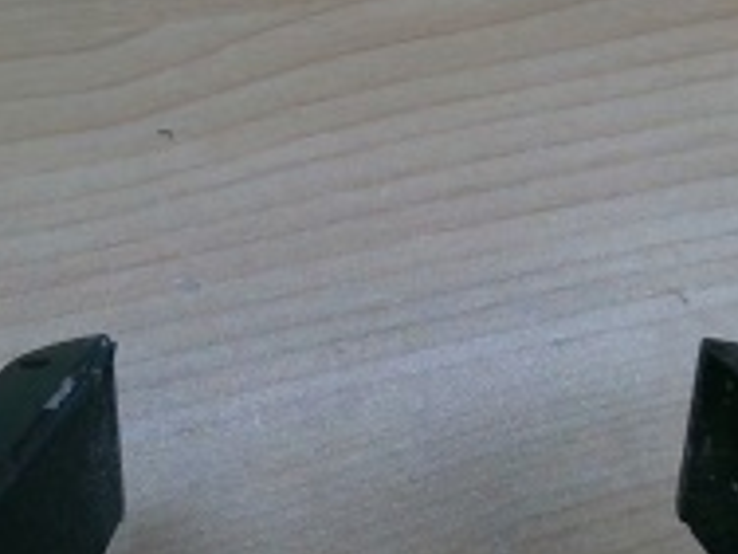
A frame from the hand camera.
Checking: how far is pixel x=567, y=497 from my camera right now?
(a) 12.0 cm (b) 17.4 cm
a
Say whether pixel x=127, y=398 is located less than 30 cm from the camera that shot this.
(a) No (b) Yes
b
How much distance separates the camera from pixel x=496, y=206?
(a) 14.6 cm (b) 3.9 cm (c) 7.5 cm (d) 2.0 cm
a
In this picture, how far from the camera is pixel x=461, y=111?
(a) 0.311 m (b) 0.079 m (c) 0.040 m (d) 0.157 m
d
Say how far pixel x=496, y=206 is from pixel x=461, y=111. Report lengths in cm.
2.1 cm.
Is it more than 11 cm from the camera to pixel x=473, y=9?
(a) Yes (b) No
a
